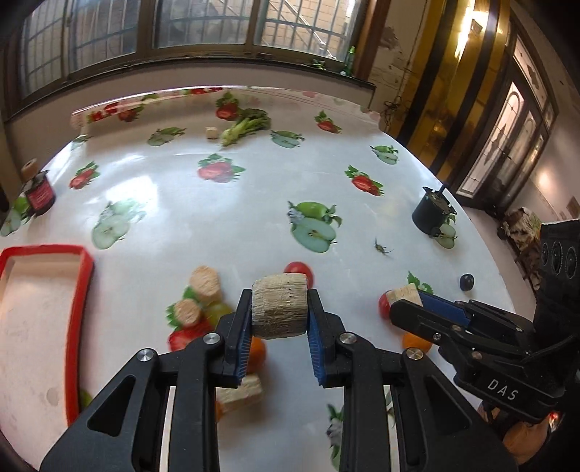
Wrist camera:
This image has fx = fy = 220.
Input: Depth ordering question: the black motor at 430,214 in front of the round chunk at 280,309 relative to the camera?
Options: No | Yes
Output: No
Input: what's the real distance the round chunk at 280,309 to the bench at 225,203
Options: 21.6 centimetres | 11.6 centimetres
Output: 21.6 centimetres
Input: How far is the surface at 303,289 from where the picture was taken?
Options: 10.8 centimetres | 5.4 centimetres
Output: 10.8 centimetres
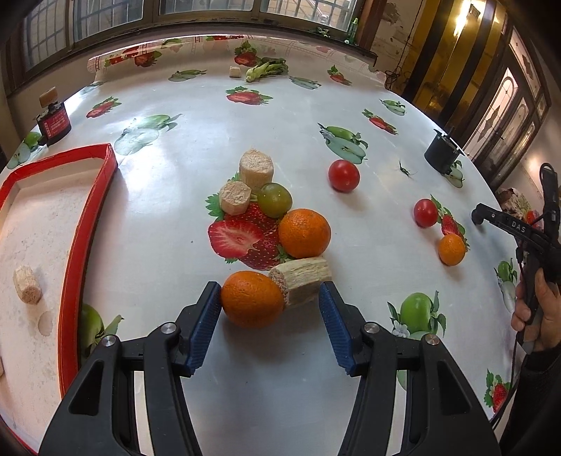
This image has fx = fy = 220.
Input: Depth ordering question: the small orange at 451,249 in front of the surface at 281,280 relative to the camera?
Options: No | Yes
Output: No
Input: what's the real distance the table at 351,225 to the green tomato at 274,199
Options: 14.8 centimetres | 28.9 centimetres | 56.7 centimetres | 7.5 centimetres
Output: 7.5 centimetres
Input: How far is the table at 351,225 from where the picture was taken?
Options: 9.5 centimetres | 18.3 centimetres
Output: 18.3 centimetres
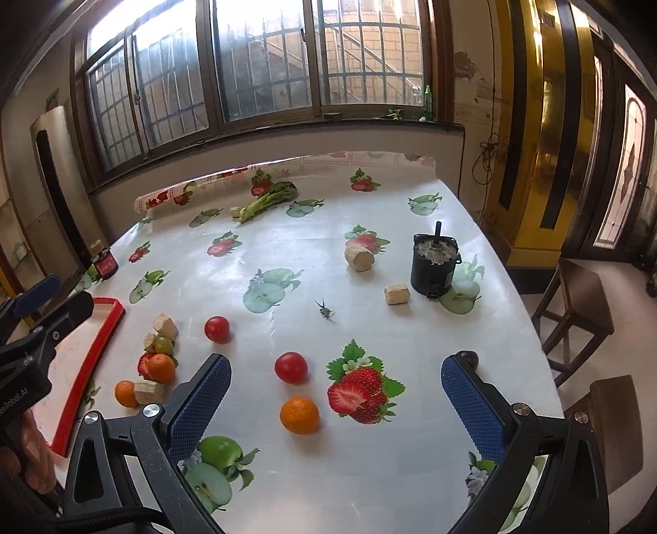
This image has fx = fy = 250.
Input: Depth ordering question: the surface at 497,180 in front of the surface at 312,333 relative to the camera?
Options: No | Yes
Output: No
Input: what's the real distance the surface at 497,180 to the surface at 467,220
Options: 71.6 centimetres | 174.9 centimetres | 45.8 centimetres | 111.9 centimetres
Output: 111.9 centimetres
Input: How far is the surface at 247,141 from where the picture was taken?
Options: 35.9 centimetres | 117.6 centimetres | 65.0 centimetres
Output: 117.6 centimetres
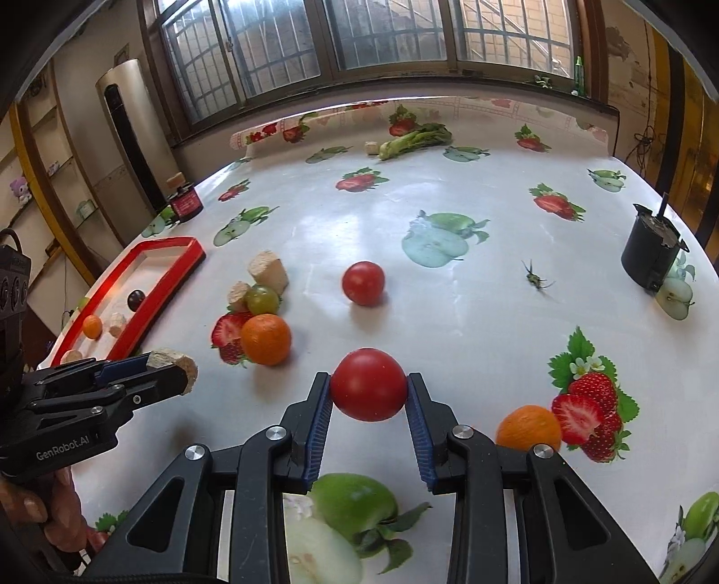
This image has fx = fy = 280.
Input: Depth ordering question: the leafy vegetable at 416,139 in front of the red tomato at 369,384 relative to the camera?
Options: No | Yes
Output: No
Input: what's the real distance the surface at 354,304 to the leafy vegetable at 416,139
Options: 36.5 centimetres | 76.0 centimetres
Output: 36.5 centimetres
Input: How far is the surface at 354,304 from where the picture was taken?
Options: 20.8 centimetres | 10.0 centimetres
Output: 20.8 centimetres
